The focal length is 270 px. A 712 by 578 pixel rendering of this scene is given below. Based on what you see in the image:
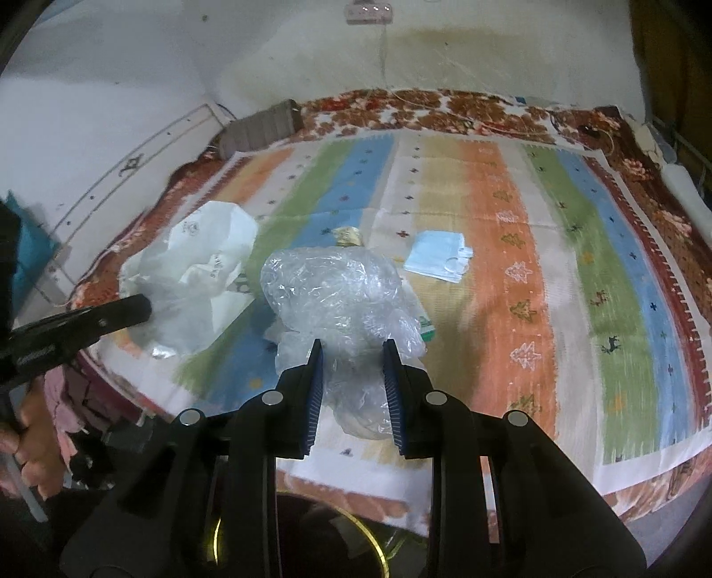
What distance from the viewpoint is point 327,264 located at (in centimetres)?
14.3

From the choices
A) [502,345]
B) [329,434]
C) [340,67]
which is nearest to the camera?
[329,434]

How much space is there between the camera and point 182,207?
0.781 metres

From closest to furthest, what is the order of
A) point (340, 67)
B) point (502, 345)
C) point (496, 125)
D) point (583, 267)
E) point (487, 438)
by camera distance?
1. point (487, 438)
2. point (502, 345)
3. point (583, 267)
4. point (496, 125)
5. point (340, 67)

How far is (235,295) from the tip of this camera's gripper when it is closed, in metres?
0.093

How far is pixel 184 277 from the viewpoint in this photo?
15.2cm

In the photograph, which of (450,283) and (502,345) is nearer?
(502,345)

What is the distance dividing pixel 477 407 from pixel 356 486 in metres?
0.155

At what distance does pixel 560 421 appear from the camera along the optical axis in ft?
0.695

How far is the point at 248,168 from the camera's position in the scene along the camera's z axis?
0.840 m

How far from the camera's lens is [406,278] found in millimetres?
398

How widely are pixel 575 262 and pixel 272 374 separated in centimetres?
49.7

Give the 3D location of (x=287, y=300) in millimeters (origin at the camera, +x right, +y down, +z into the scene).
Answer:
(-35, 10, 145)

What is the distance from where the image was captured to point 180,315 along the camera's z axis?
0.150m

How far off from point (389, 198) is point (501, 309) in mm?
320

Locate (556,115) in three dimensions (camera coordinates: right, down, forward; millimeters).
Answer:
(728, -594, 632)

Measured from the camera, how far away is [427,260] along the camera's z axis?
396mm

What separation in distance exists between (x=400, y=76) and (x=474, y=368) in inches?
43.47

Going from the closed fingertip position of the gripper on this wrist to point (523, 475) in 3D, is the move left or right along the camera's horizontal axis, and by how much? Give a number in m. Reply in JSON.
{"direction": "right", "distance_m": 0.040}

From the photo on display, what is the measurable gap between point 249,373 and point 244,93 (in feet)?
4.601

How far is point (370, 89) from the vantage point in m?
0.957

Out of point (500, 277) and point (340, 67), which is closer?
point (500, 277)

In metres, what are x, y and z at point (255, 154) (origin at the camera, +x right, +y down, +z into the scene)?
(-0.377, -0.495, 0.933)

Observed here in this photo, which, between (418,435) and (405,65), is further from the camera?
(405,65)

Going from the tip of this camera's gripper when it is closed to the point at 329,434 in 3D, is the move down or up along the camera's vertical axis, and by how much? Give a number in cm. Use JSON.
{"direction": "down", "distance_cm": 13.0}

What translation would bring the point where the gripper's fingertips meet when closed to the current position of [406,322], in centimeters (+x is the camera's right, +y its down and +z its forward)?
(2.5, -1.7, 0.1)

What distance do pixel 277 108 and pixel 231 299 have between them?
119.8cm
